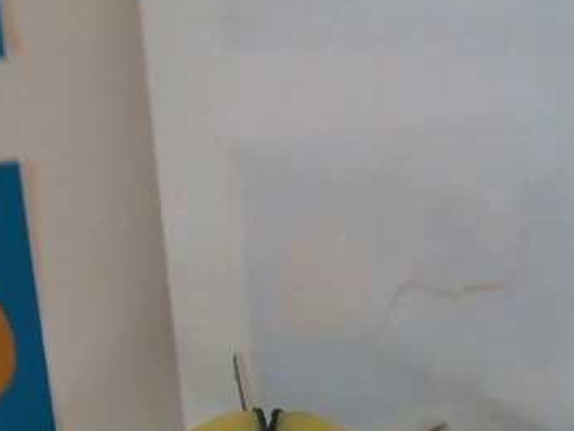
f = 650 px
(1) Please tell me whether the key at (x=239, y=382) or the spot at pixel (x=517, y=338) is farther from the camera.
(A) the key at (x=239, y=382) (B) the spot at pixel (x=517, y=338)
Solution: (A) the key at (x=239, y=382)
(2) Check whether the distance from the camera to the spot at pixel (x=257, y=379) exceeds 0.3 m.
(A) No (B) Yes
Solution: (B) Yes
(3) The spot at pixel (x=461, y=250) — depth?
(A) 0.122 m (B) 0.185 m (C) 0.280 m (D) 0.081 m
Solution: (C) 0.280 m
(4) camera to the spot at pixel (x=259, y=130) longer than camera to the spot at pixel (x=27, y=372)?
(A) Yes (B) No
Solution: (B) No
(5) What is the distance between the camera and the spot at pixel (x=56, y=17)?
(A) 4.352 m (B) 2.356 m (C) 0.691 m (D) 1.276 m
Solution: (C) 0.691 m
